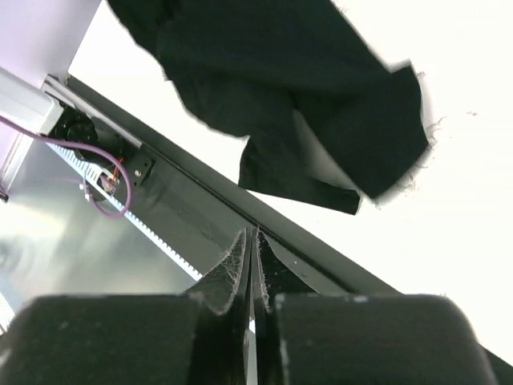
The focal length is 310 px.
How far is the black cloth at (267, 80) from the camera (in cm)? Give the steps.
Real size ≈ 25.5 cm
Opposite edges: (208, 124), (348, 22)
Size in pixels = sqrt((348 - 208)^2 + (124 - 22)^2) = 173 px
Depth = focal length * real size / size in pixels = 310 * 25.5 / 173 = 45.7 cm
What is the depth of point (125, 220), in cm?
57.0
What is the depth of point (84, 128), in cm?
48.8
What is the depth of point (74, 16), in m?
0.71
